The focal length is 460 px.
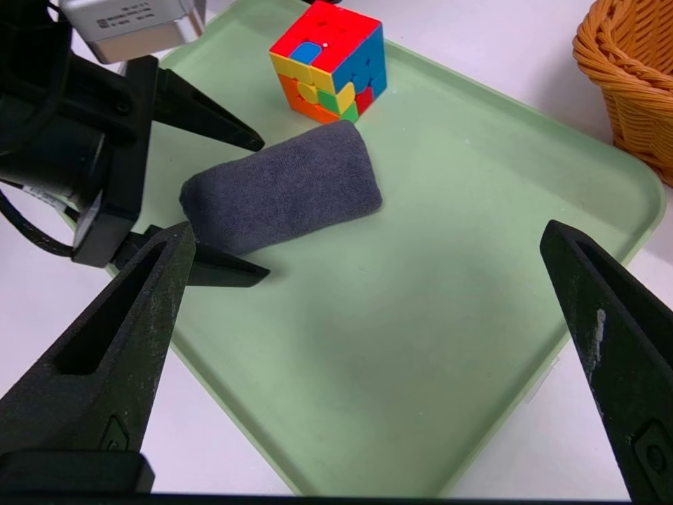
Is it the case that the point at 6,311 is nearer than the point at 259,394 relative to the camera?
No

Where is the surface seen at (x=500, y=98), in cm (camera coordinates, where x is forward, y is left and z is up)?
(31.5, -11.3, 10.6)

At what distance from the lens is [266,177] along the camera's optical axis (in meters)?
0.267

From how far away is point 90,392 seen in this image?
66 mm

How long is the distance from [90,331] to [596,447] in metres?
0.230

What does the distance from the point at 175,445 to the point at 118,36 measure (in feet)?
0.674

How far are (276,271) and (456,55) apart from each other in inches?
8.69

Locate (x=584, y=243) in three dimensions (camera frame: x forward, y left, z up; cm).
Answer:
(10.2, -5.5, 0.2)

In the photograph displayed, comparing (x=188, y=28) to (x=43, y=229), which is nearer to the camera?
(x=188, y=28)

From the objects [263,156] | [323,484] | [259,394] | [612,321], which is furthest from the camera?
[263,156]

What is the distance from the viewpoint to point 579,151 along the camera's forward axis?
0.956 feet

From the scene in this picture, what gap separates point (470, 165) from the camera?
0.991ft

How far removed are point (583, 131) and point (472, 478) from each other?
218 millimetres

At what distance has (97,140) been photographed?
193 millimetres

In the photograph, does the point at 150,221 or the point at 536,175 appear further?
the point at 150,221

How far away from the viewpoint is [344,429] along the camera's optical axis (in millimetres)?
238

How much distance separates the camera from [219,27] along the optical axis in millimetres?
413

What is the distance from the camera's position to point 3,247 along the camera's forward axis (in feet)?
1.115

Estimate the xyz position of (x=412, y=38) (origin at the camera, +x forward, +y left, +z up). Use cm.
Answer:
(37.2, -6.2, 17.4)

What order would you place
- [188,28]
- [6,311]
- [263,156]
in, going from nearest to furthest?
[188,28]
[263,156]
[6,311]

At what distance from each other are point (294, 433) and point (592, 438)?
148 mm

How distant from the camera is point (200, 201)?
0.270 metres

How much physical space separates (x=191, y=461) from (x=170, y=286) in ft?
0.601
